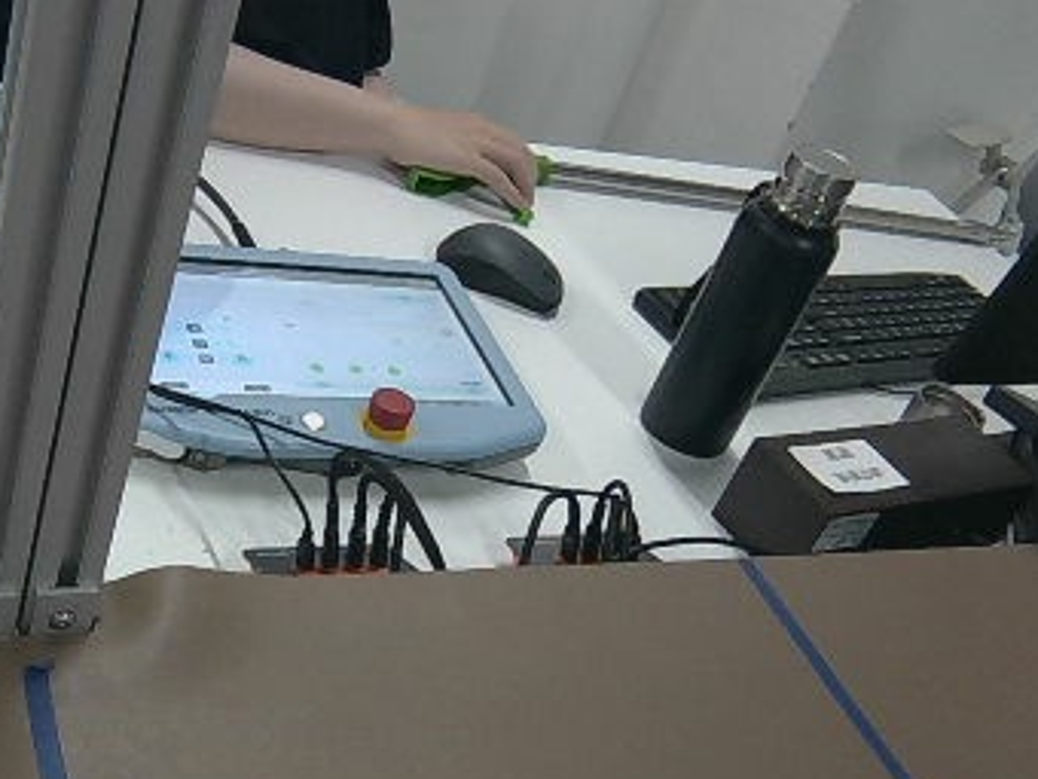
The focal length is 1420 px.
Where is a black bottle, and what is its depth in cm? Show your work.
Pixel: (783, 239)
Edges: (668, 443), (832, 153)
Apparent span = √((832 - 668)² + (443 - 153)²) = 333 px
Actual span ≈ 22.9 cm
Distance from the camera = focal length · actual span / apparent span = 1420 · 22.9 / 333 = 97.7 cm
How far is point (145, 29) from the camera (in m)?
0.421
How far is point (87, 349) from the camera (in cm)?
49.4
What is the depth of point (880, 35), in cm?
219.9
